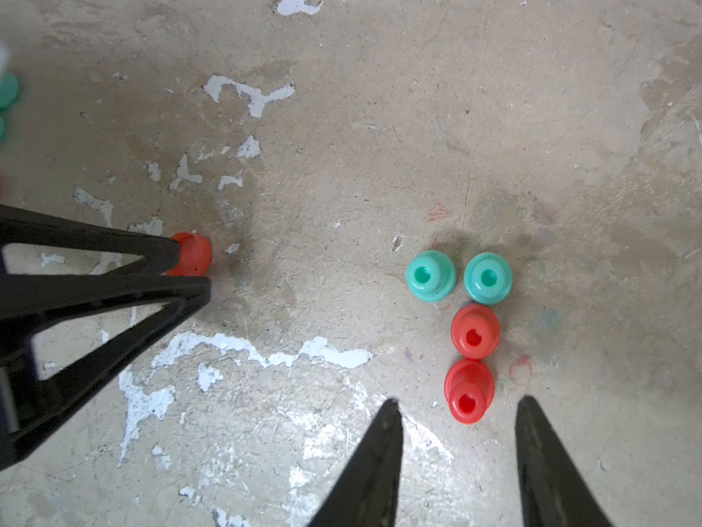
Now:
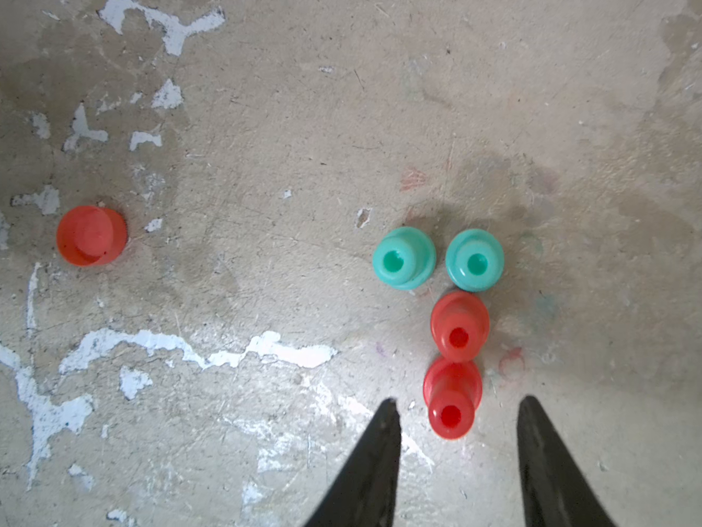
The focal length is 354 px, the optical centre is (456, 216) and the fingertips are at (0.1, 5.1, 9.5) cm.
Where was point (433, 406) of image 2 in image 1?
[452, 398]
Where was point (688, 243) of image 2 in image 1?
[672, 267]
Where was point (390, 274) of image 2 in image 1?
[419, 284]
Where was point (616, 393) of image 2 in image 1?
[612, 398]
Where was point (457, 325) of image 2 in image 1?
[472, 327]
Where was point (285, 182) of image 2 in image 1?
[336, 215]
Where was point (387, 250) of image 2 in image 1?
[416, 267]
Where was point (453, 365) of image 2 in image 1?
[469, 364]
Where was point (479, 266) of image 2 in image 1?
[490, 279]
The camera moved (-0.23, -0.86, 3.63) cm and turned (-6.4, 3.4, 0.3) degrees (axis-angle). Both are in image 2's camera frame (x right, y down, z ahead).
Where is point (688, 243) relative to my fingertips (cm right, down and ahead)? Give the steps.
Same point in image 1: (672, 267)
Lens distortion: small
Corrected for the turn = (672, 267) rotated by (6.4, -3.4, -0.3) degrees = (642, 225)
Disparity in x = 642 - 688 = -46 px
Pixels from centre = 642 - 456 = 186 px
Depth = (focal length × move right - pixels from centre × move ahead) / disparity = (354 × (-0.23) - 186 × 3.63) / (-46) = (-81.42 - 675.18) / (-46) = -756.6 / (-46) = 16.4 cm
Right of the camera = (x - centre x) × depth / focal length = (688 - 456) × 16.4 / 354 = 10.7 cm
Down from the camera = (y - centre y) × depth / focal length = (243 - 216) × 16.4 / 354 = 1.3 cm
From the fingertips = (right, down, depth) - fingertips = (10.7, 1.3, 16.4) - (0.1, 5.1, 9.5) = (10.6, -3.8, 6.9) cm
If I closed now, would that point be between the fingertips? no
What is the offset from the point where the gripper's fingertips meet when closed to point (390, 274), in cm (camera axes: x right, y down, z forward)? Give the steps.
Same point in image 1: (419, 284)
Lens distortion: small
Corrected for the turn = (419, 284) rotated by (6.4, -3.4, -0.3) degrees = (399, 244)
Disparity in y = 244 - 274 = -30 px
Pixels from centre = 244 - 216 = 28 px
Depth = (focal length × move down - pixels from centre × move ahead) / disparity = (354 × (-0.86) - 28 × 3.63) / (-30) = (-304.44 - 101.64) / (-30) = -406.08 / (-30) = 13.5 cm
Right of the camera = (x - centre x) × depth / focal length = (390 - 456) × 13.5 / 354 = -2.5 cm
Down from the camera = (y - centre y) × depth / focal length = (274 - 216) × 13.5 / 354 = 2.2 cm
From the fingertips = (right, down, depth) - fingertips = (-2.5, 2.2, 13.5) - (0.1, 5.1, 9.5) = (-2.6, -2.9, 4.0) cm
If I closed now, would that point be between the fingertips? no
